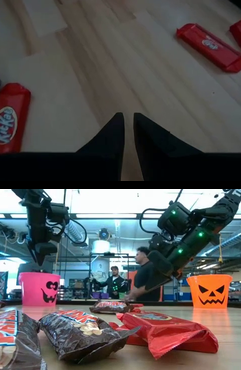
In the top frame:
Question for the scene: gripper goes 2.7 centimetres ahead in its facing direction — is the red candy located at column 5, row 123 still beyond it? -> Yes.
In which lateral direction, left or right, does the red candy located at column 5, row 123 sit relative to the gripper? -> Left.
